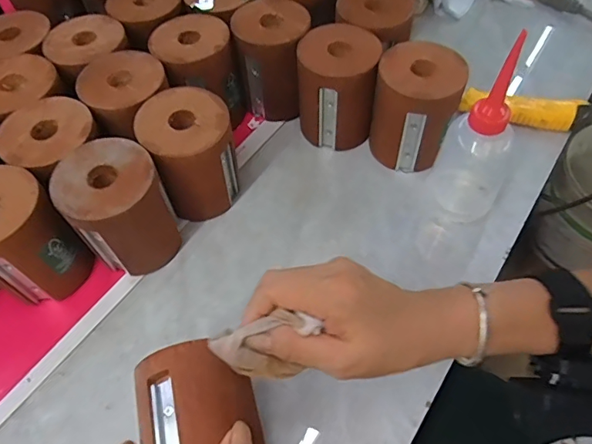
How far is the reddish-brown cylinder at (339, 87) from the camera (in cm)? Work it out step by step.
Endpoints: (339, 23), (339, 151)
Real span ≈ 13.1 cm
Apparent span = 151 - 23 = 128 px
Focal length ≈ 470 px
Depth = focal length · real span / apparent span = 470 · 13.1 / 128 = 48.1 cm
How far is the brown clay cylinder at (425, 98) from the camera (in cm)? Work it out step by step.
Endpoints: (418, 40), (418, 171)
Real span ≈ 12.7 cm
Apparent span = 171 - 40 = 131 px
Depth = focal length · real span / apparent span = 470 · 12.7 / 131 = 45.6 cm
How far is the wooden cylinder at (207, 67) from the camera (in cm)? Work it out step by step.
Endpoints: (172, 18), (239, 124)
Real span ≈ 13.0 cm
Apparent span = √((239 - 172)² + (124 - 18)²) = 125 px
Depth = focal length · real span / apparent span = 470 · 13.0 / 125 = 48.9 cm
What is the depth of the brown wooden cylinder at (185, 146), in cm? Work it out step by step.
Endpoints: (190, 86), (190, 221)
Real span ≈ 12.5 cm
Apparent span = 221 - 86 = 135 px
Depth = focal length · real span / apparent span = 470 · 12.5 / 135 = 43.5 cm
